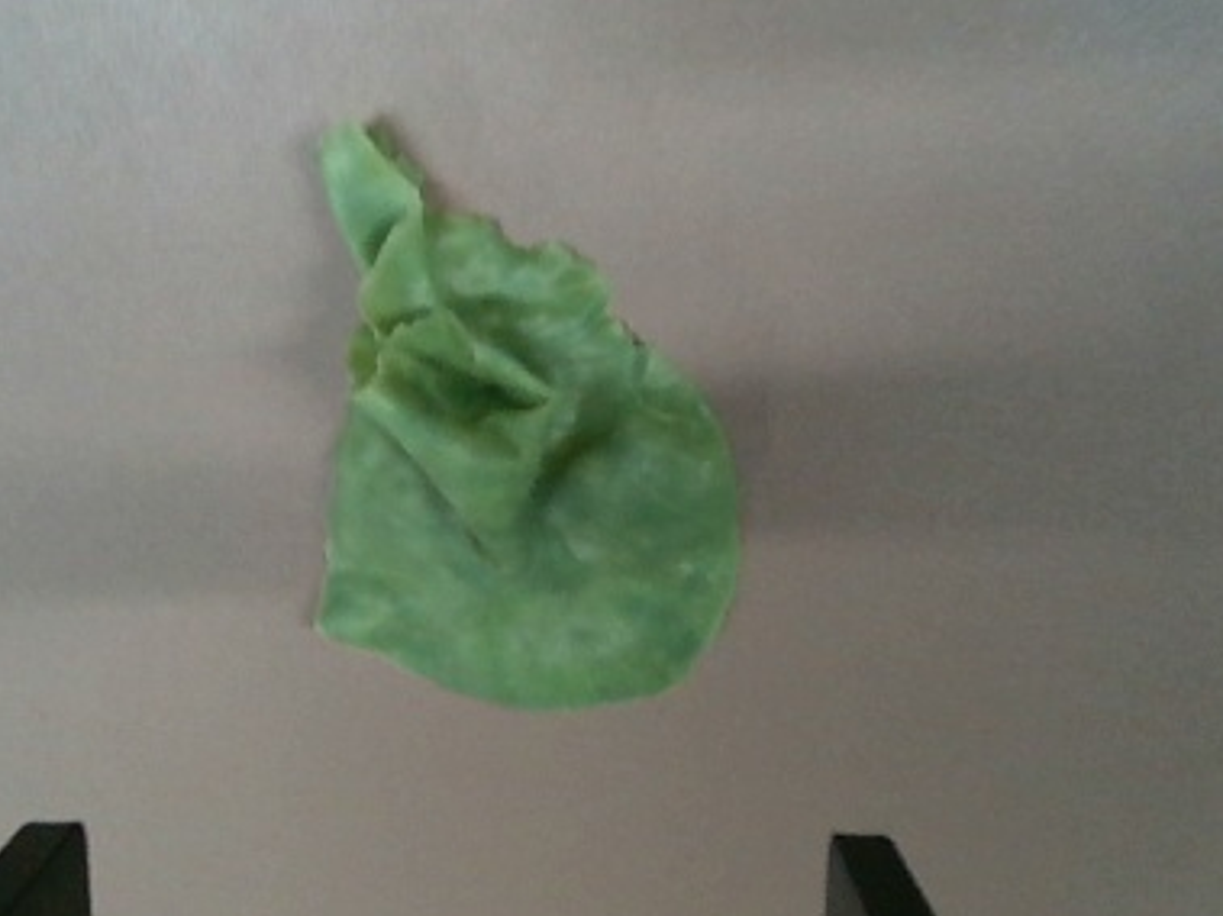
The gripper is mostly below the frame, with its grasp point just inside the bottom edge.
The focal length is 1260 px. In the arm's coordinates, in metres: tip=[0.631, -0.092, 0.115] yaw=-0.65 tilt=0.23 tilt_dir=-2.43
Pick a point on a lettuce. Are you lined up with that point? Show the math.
Lettuce: at (524, 482)
Going straight down, the gripper lands at: (514, 558)
Gap right in the picture ≈ 0.003 m
Gap up in the picture ≈ 0.020 m
Picture right, in the arm's axes = (cos(yaw), sin(yaw)) = (cos(-0.65), sin(-0.65)) = (0.796, -0.605)
Picture up, in the arm's axes = (-sin(yaw), cos(yaw)) = (0.605, 0.796)
Move = gap right · picture right + gap up · picture up = 0.003 · (0.796, -0.605) + 0.020 · (0.605, 0.796) = (0.014, 0.014) m
Goal = tip + move = (0.631, -0.092) + (0.014, 0.014) = (0.645, -0.078) m
Length of the move = √(0.014² + 0.014²) = 0.01980 m
Lined up (within 0.02 m)? 0.01980 < 0.02, so yes
